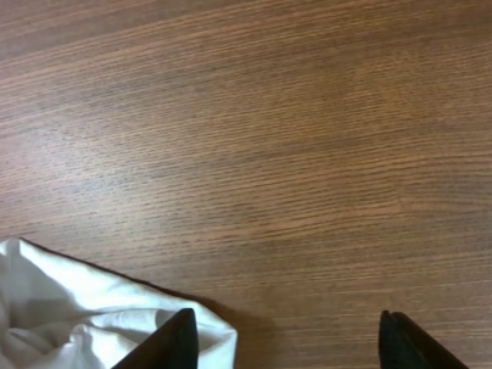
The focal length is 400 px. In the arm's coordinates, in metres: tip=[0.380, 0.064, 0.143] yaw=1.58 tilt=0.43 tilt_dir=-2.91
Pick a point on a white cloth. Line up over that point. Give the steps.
White cloth: pixel (28, 319)
Going straight down, the gripper lands at: (323, 237)
Offset right in the image: about -0.203 m
Offset up in the image: about -0.061 m
Image right, in the arm's axes = (cos(yaw), sin(yaw)) = (cos(1.58), sin(1.58)) = (-0.009, 1.000)
Image up, in the arm's axes = (-sin(yaw), cos(yaw)) = (-1.000, -0.009)
Move = offset right * image right + offset up * image up = -0.203 * (-0.009, 1.000) + (-0.061) * (-1.000, -0.009) = (0.063, -0.202) m
Target = tip + move = (0.380, 0.064) + (0.063, -0.202) = (0.443, -0.138) m
Distance to move = sqrt(0.063^2 + (-0.202)^2) = 0.212 m
Lined up already (within 0.02 m)? 0.212 >= 0.02, so no
